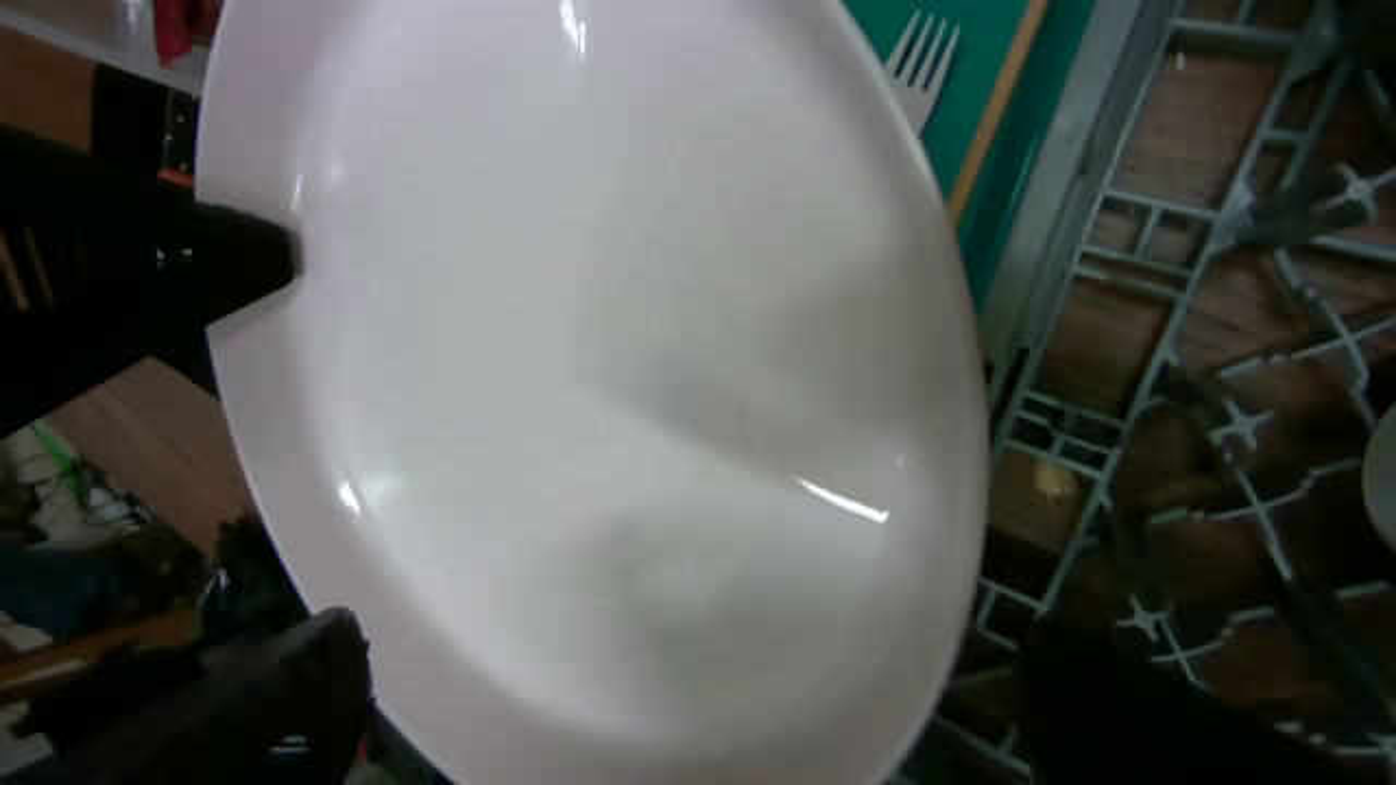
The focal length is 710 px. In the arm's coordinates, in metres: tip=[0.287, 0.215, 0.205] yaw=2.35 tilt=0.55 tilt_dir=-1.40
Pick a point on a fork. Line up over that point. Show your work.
Fork: pixel (919, 75)
Going straight down, the gripper lands at: (757, 586)
Error right in the picture ≈ -0.009 m, after correcting for the viewing angle (in raw pixels, the point is right of the landing spot)
Error up in the picture ≈ 0.130 m
Picture right, in the arm's axes = (cos(yaw), sin(yaw)) = (cos(2.35), sin(2.35)) = (-0.703, 0.711)
Picture up, in the arm's axes = (-sin(yaw), cos(yaw)) = (-0.711, -0.703)
Move = error right * picture right + error up * picture up = -0.009 * (-0.703, 0.711) + 0.130 * (-0.711, -0.703) = (-0.086, -0.098) m
New position = tip + move = (0.287, 0.215) + (-0.086, -0.098) = (0.201, 0.117) m
Length of the move = sqrt((-0.086)^2 + (-0.098)^2) = 0.130 m
Lined up to begin with (within 0.02 m)? 0.130 >= 0.02, so no
